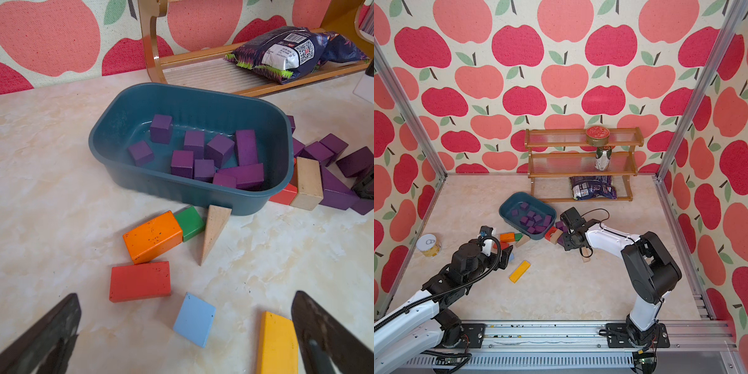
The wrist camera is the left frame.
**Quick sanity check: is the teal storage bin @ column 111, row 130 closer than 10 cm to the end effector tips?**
no

